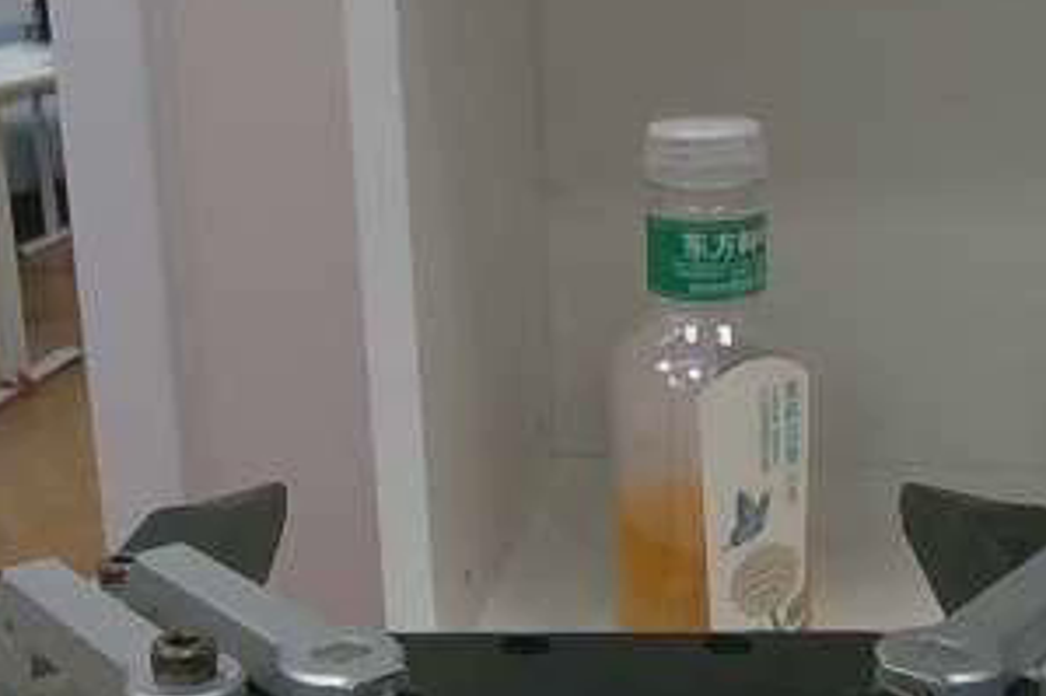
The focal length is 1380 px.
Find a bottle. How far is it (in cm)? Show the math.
Position in the image: (704, 403)
Endpoints: (610, 375), (806, 375)
Size in pixels = 806 - 610 = 196 px
Actual size ≈ 6.7 cm
Depth = focal length * actual size / size in pixels = 1380 * 6.7 / 196 = 47.2 cm
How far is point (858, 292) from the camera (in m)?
0.667
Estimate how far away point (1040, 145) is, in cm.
63.8
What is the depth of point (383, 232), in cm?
45.1
